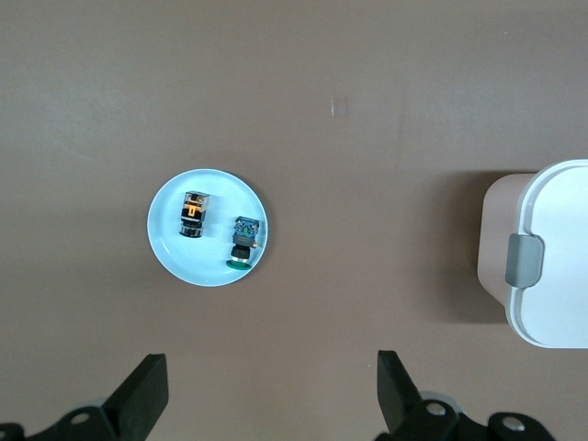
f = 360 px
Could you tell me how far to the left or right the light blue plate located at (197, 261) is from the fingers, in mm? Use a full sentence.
Seen from the wrist camera, the light blue plate located at (197, 261) is offset from the fingertips by 152 mm left.
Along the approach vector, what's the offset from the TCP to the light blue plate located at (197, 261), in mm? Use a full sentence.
Looking down the gripper's axis, the fingertips are behind the light blue plate located at (197, 261) by 410 mm.
